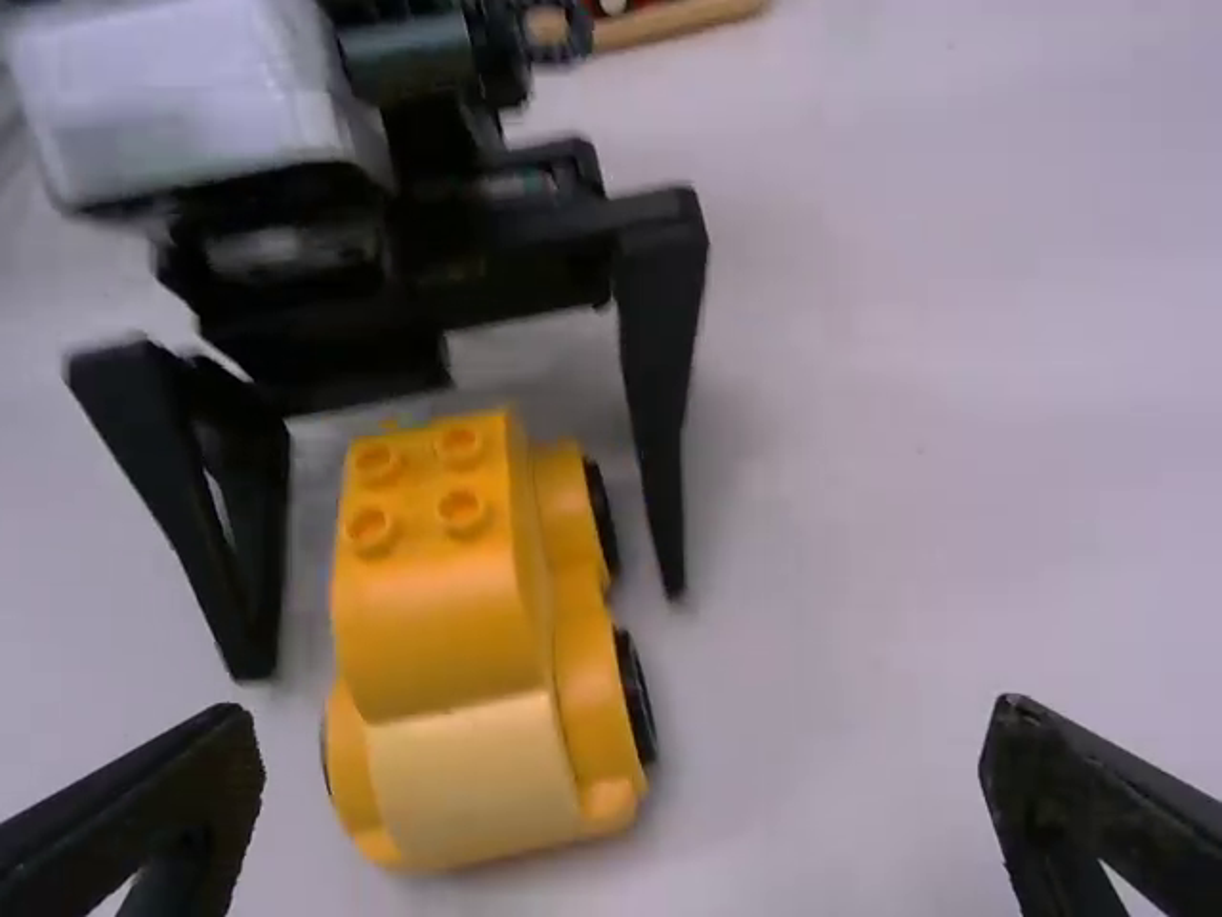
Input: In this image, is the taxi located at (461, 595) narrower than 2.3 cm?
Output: No
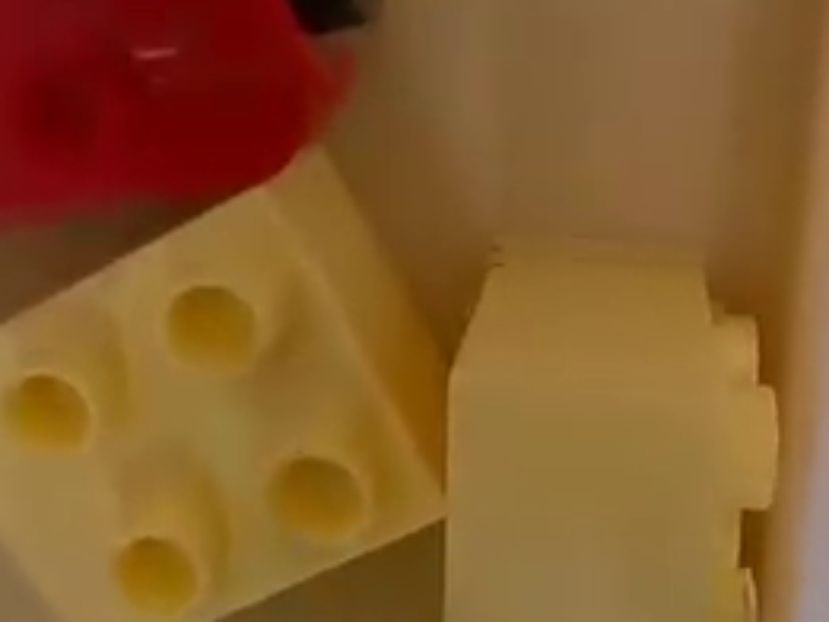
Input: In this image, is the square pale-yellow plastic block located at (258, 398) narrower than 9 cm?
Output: Yes
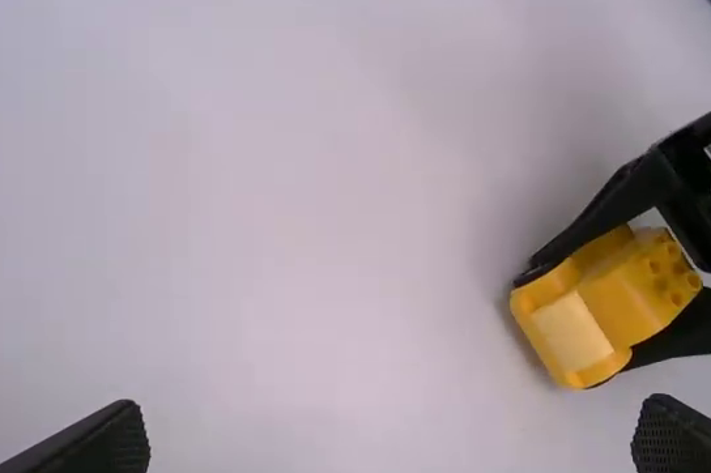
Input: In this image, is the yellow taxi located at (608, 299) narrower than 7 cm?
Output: Yes
